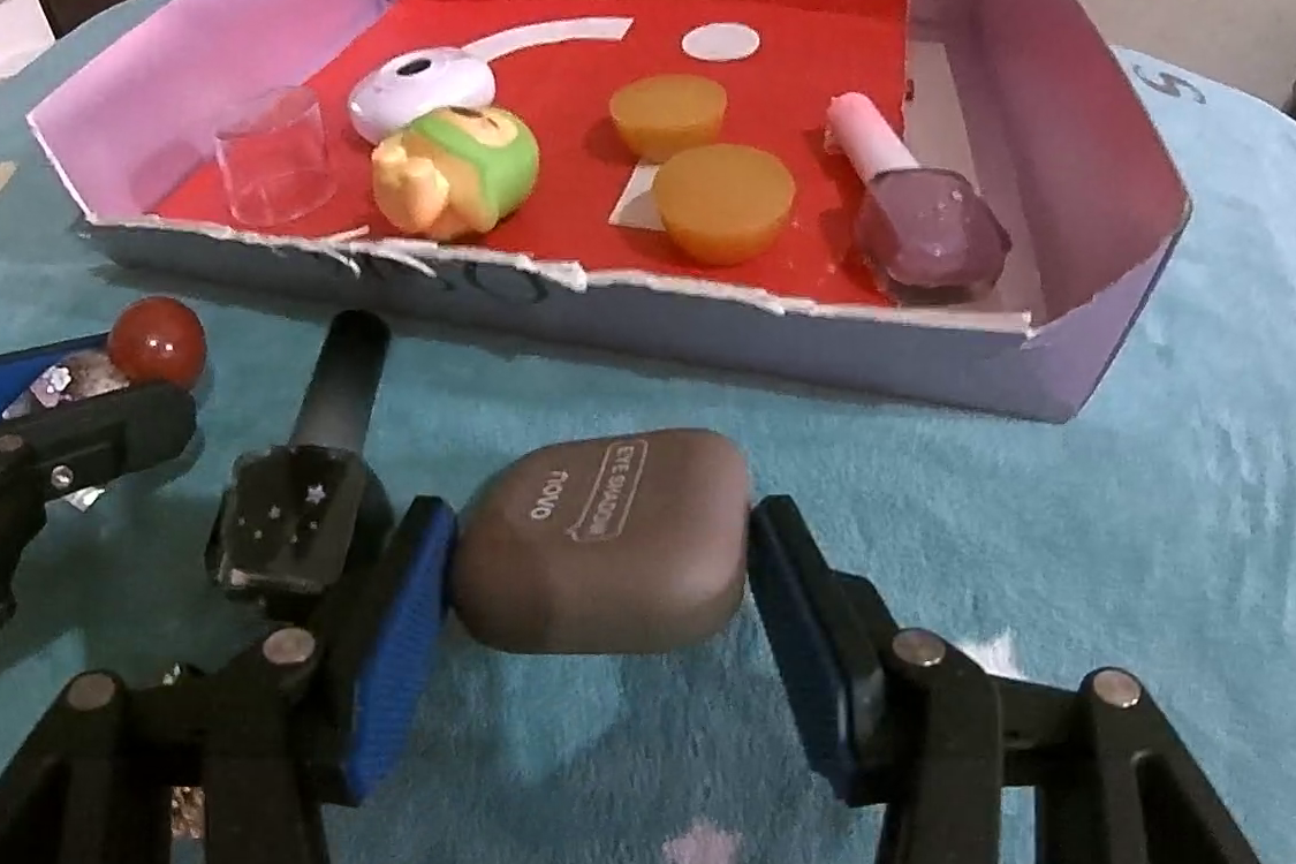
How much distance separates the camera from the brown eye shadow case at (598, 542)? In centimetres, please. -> 10.5
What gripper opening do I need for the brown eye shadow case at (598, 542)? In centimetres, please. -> 4.7
